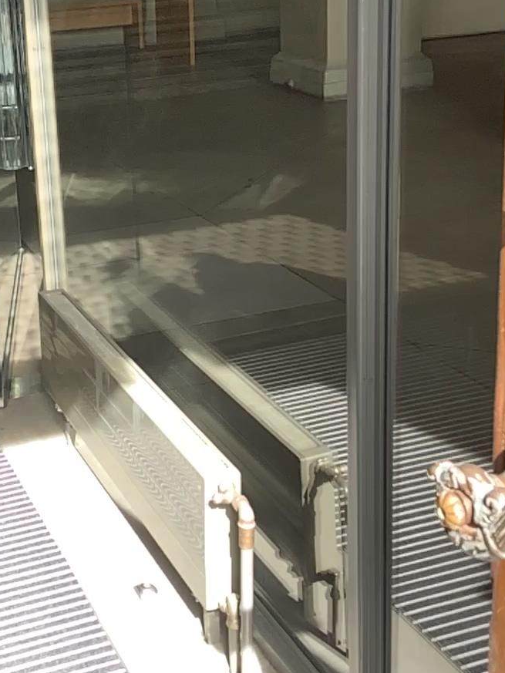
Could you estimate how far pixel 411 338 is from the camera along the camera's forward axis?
3994 millimetres

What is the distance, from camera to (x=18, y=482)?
3143mm

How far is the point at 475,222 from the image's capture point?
500cm

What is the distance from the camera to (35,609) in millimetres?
2598

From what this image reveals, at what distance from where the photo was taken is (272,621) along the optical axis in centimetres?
247

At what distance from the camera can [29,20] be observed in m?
3.30

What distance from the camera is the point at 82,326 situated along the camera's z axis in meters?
2.98

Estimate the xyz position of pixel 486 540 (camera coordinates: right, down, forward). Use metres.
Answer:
(0.19, 0.16, 1.02)

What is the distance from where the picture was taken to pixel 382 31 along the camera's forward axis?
5.68ft

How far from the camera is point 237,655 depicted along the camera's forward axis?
7.92 ft

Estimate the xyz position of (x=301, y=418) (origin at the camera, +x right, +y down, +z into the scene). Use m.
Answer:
(0.13, 0.22, 3.38)
